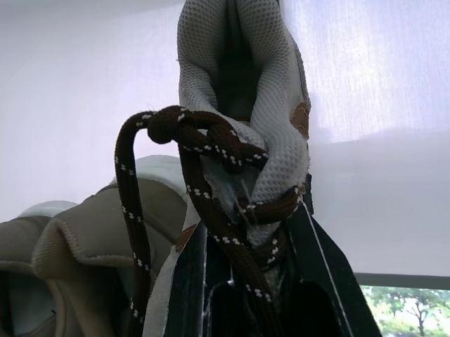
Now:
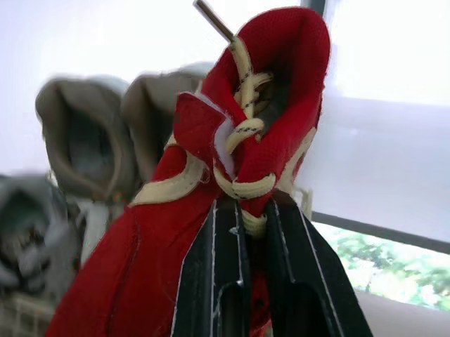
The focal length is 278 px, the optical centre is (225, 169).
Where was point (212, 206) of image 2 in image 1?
on the gripper
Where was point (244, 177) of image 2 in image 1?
moved
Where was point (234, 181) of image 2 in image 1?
moved
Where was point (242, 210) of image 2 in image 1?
on the gripper
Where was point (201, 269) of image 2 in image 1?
on the gripper
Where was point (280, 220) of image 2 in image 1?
on the gripper
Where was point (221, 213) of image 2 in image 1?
on the gripper
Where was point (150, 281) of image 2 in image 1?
moved
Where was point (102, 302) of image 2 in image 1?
on the gripper
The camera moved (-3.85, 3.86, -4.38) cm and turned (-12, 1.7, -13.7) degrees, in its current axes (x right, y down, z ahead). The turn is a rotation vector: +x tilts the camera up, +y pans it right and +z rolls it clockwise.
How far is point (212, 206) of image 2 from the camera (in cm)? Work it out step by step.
In image 1: it moves with the camera, so can't triangulate
Estimated depth ≈ 7.9 cm
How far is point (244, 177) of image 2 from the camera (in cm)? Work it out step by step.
In image 1: it moved, so can't triangulate
Estimated depth ≈ 7.8 cm
